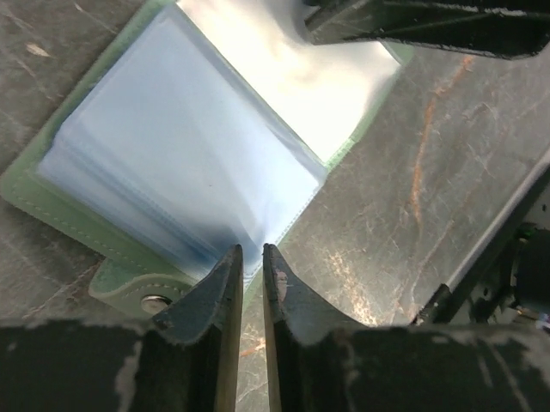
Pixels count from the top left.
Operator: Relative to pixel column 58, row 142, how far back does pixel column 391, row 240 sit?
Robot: 10.8 centimetres
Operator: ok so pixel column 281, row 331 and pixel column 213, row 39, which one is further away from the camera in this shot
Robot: pixel column 213, row 39
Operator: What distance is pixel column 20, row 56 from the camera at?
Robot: 10.7 centimetres
